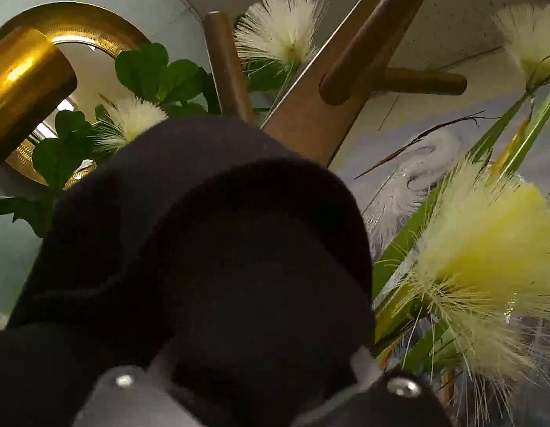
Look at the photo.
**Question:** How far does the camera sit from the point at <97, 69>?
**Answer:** I'd estimate 56.0 inches.

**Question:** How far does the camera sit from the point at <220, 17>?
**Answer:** I'd estimate 12.1 inches.

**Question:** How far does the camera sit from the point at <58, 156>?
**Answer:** I'd estimate 38.8 inches.

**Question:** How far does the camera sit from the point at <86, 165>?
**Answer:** I'd estimate 45.8 inches.

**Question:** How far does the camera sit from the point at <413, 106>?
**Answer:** I'd estimate 46.9 inches.

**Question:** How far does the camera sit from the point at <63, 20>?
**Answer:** I'd estimate 51.6 inches.

